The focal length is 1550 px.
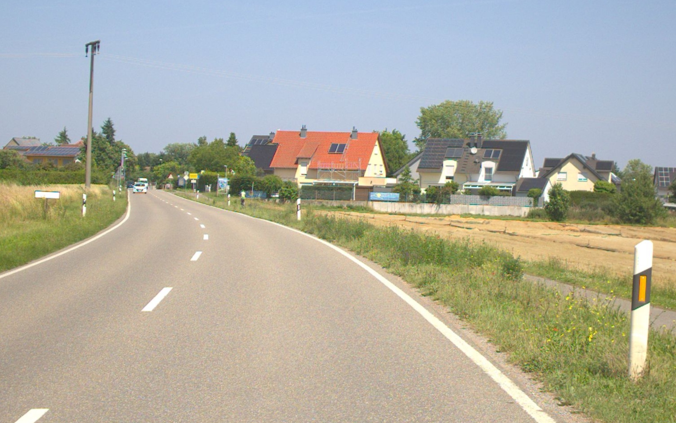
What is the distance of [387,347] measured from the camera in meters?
14.3

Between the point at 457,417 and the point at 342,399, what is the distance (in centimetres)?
108

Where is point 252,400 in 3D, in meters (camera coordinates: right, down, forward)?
(-0.60, 1.32, 10.88)

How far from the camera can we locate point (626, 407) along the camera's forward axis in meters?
10.3

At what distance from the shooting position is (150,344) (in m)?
14.7

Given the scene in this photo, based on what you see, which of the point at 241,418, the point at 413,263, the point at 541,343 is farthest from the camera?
the point at 413,263

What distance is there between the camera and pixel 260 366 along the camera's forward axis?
12.9m

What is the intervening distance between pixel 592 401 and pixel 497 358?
2.98 meters

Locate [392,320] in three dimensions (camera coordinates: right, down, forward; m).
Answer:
(0.60, 1.19, 17.10)

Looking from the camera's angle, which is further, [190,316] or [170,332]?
[190,316]

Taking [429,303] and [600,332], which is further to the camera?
[429,303]

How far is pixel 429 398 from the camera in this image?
435 inches

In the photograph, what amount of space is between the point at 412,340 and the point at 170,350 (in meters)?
2.36

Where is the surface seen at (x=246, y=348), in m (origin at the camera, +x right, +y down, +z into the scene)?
(-0.84, 1.26, 14.33)

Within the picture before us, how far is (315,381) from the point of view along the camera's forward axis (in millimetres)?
11906

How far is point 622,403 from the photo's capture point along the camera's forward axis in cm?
1044

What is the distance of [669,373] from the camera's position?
486 inches

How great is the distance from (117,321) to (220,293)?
413 cm

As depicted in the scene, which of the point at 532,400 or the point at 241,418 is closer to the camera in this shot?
the point at 241,418

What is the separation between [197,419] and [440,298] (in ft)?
34.7

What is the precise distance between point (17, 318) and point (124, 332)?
226 centimetres

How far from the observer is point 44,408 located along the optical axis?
10.5 metres

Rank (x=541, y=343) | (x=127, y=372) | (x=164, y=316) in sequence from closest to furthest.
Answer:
(x=127, y=372)
(x=541, y=343)
(x=164, y=316)
